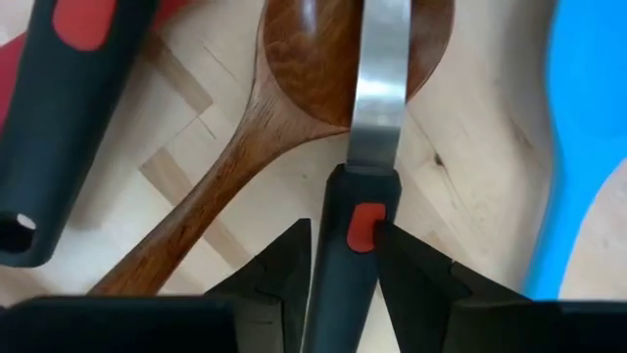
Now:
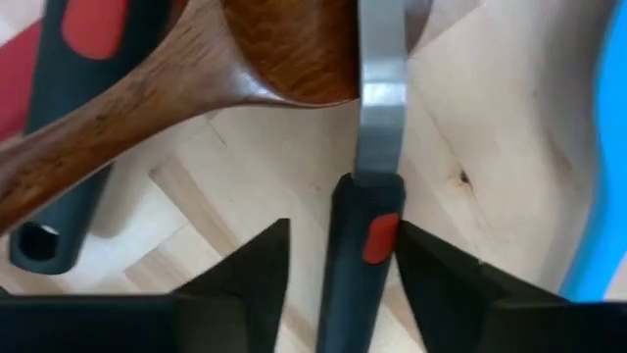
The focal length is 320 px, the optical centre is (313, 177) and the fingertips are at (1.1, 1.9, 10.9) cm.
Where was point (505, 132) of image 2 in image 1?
[471, 117]
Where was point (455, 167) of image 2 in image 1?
[429, 151]
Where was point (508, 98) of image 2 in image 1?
[474, 88]
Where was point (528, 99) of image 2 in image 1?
[491, 85]
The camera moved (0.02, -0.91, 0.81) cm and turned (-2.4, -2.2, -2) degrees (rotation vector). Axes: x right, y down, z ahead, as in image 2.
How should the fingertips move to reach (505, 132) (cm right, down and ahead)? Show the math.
In image 1: (471, 117)
Lens distortion: small
With the camera's turn undone = (471, 117) rotated by (2.4, 2.2, 2) degrees = (490, 108)
Shift in y = 108 - 132 = -24 px
Pixels from centre = 108 - 177 = -69 px
Depth = (focal length * move down - pixels from centre * move ahead) / shift = (320 * (-0.91) - (-69) * 0.81) / (-24) = (-291.2 - (-55.89)) / (-24) = -235.31 / (-24) = 9.8 cm
Right of the camera = (x - centre x) * depth / focal length = (505 - 313) * 9.8 / 320 = 5.9 cm
Down from the camera = (y - centre y) * depth / focal length = (132 - 177) * 9.8 / 320 = -1.4 cm
From the fingertips = (right, down, depth) - fingertips = (5.9, -1.4, 9.8) - (1.1, 1.9, 10.9) = (4.8, -3.3, -1.1) cm
Would the fingertips close on that exact spot? no
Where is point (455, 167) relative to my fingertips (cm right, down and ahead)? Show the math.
In image 1: (429, 151)
Lens distortion: small
With the camera's turn undone = (429, 151) rotated by (2.4, 2.2, 2) degrees = (445, 141)
Shift in y = 141 - 167 = -26 px
Pixels from centre = 141 - 177 = -36 px
Depth = (focal length * move down - pixels from centre * move ahead) / shift = (320 * (-0.91) - (-36) * 0.81) / (-26) = (-291.2 - (-29.16)) / (-26) = -262.04 / (-26) = 10.1 cm
Right of the camera = (x - centre x) * depth / focal length = (455 - 313) * 10.1 / 320 = 4.5 cm
Down from the camera = (y - centre y) * depth / focal length = (167 - 177) * 10.1 / 320 = -0.3 cm
From the fingertips = (right, down, depth) - fingertips = (4.5, -0.3, 10.1) - (1.1, 1.9, 10.9) = (3.4, -2.2, -0.8) cm
Would the fingertips close on that exact spot? no
